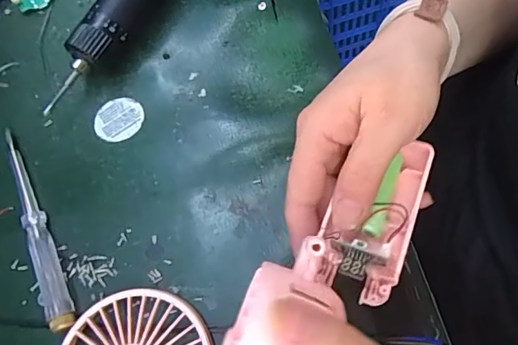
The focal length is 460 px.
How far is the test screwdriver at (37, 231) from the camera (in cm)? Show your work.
Edge pixels: (5, 131), (67, 330)
Real size across the line of sight ≈ 13.2 cm
Apparent size = √((67 - 5)² + (330 - 131)²) = 208 px
Depth = focal length × real size / apparent size = 460 × 13.2 / 208 = 29.2 cm
